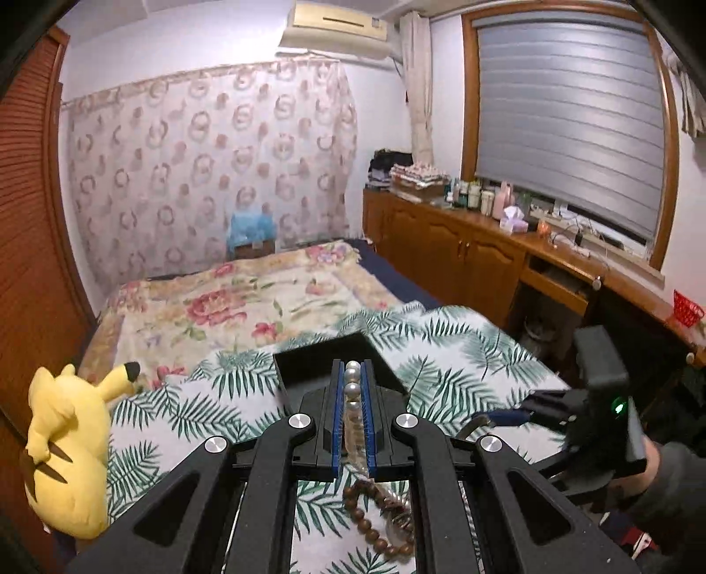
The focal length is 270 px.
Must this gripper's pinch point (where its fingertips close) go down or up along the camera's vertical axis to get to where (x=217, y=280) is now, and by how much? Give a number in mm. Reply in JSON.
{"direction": "up", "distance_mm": 133}

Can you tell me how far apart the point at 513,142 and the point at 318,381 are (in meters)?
1.885

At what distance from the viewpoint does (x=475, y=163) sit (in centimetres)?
167.9

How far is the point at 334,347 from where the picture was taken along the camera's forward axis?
36.6 centimetres

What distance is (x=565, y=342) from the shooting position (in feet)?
4.015

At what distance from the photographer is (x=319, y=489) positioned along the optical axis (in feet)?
0.775

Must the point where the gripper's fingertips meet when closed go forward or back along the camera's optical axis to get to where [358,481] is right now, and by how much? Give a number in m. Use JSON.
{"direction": "forward", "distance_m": 0.109}

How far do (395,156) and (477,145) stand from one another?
65.9 centimetres

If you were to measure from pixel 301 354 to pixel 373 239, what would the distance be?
2065mm

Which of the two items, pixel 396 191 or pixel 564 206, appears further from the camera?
pixel 396 191

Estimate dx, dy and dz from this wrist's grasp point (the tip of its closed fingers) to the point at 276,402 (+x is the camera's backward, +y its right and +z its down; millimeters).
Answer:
(-204, -101, 100)

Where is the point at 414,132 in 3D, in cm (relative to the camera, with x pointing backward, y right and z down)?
(-183.0, 49.6, -134.6)

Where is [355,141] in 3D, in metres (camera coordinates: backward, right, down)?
(-1.951, 0.024, -1.306)

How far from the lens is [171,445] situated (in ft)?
0.822

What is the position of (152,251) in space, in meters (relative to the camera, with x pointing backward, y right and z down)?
(-1.595, -1.496, -0.364)

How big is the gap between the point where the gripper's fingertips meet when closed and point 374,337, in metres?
0.328

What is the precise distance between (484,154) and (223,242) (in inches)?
80.88

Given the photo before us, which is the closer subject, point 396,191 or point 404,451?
point 404,451

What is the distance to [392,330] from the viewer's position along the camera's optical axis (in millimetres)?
471

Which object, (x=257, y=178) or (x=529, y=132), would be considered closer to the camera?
(x=529, y=132)

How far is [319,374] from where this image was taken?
37.0 centimetres

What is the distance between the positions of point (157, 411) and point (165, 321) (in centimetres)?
80.2

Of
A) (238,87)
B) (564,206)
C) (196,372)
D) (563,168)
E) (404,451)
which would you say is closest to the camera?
(404,451)

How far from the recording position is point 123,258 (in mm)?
1484

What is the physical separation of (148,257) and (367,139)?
1.995 m

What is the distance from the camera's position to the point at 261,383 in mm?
358

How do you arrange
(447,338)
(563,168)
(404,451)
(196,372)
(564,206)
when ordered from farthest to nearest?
(564,206) → (563,168) → (196,372) → (447,338) → (404,451)
